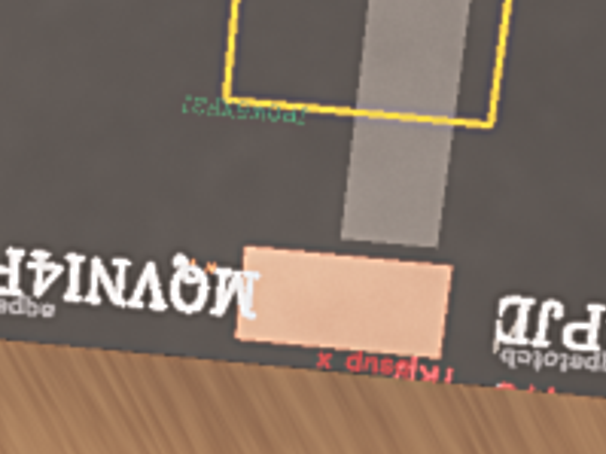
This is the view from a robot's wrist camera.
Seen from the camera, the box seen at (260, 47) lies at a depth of 13.4 inches.
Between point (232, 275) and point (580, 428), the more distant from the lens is point (580, 428).
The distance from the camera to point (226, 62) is 13.4 inches.
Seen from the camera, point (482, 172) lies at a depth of 13.8 inches.
